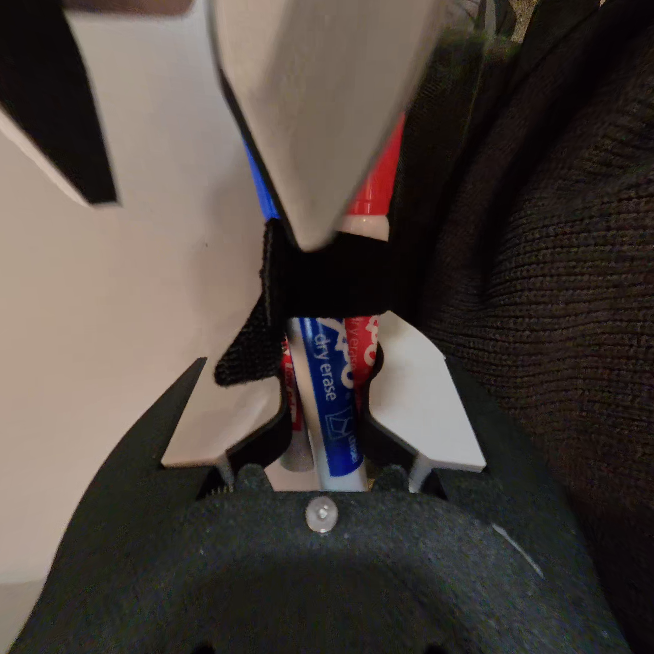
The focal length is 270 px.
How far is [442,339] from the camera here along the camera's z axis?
0.584 ft

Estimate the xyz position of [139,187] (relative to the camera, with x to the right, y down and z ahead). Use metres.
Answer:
(-0.086, -0.064, 0.126)

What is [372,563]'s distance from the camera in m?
0.044

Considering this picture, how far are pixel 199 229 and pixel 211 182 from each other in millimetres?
23

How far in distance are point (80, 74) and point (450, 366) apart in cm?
10.9

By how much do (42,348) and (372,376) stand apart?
15.3 cm

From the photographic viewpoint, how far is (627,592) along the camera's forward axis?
0.479ft

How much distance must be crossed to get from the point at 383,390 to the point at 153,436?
0.201ft

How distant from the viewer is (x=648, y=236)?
0.382 ft

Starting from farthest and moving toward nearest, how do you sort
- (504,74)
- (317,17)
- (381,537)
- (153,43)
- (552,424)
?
(504,74)
(552,424)
(153,43)
(381,537)
(317,17)

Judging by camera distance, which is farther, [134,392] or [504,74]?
[504,74]

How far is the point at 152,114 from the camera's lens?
0.403 feet

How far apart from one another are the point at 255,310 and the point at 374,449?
0.156 ft

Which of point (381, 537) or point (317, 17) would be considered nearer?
point (317, 17)

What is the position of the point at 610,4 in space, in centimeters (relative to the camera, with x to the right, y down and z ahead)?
(16.2, -18.4, 15.6)

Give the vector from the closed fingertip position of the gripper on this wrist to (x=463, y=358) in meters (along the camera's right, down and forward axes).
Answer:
(0.085, 0.028, 0.024)

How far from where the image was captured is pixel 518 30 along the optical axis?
772 mm

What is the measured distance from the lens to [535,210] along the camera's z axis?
0.147 m

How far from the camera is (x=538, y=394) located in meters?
0.142

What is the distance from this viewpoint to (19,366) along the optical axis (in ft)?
0.421

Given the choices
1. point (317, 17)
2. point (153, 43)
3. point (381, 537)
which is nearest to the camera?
point (317, 17)

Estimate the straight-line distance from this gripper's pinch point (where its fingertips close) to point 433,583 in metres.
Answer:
0.115

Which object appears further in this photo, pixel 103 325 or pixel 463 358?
pixel 463 358

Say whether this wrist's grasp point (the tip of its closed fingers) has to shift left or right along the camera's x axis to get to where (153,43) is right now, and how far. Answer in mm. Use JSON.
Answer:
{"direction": "left", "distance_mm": 74}

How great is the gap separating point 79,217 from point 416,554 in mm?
172

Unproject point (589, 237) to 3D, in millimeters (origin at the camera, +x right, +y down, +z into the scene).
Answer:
(122, -41, 127)

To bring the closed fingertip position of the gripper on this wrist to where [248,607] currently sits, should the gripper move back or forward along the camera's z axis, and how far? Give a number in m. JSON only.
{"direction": "back", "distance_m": 0.105}
